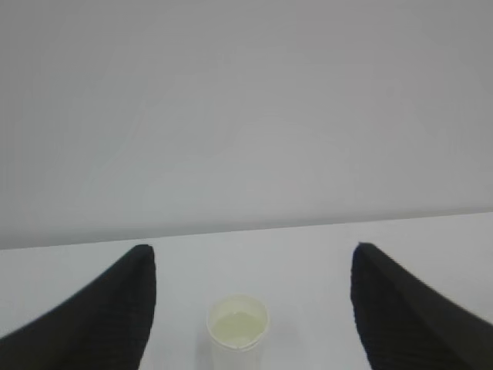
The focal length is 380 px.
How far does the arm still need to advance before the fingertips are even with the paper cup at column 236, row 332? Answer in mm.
About 223 mm, forward only.

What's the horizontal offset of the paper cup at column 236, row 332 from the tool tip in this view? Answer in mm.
Roughly 15 mm to the left.

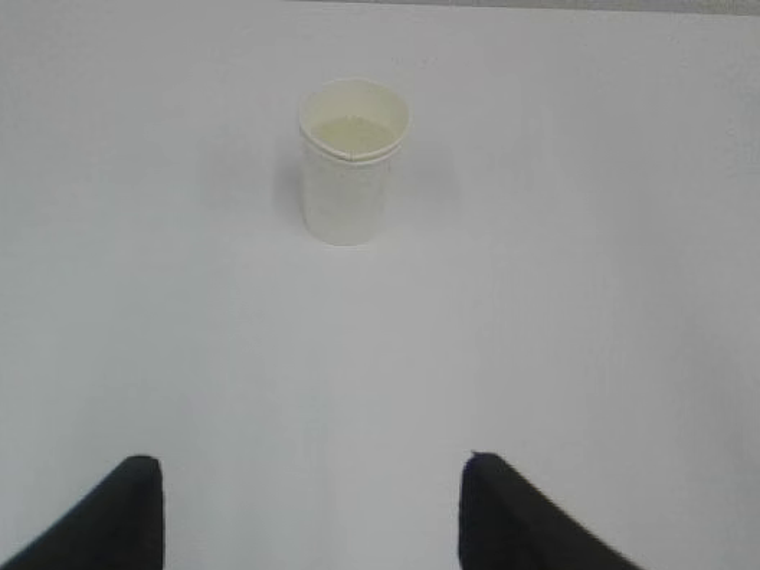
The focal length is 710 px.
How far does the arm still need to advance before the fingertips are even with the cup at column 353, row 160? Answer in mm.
About 307 mm, forward only.

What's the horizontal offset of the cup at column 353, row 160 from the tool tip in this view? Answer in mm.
Roughly 26 mm to the right.

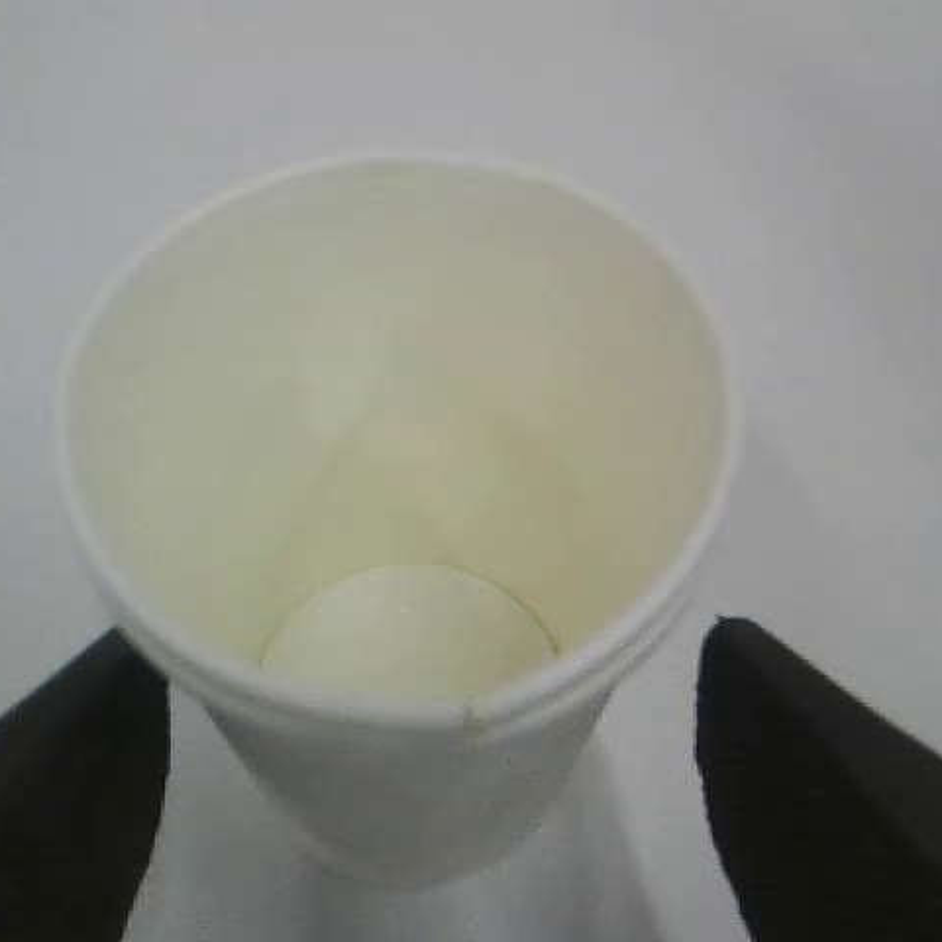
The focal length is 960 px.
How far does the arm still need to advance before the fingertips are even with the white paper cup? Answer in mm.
About 55 mm, forward only.

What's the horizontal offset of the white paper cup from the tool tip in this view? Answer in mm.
Roughly 6 mm to the left.

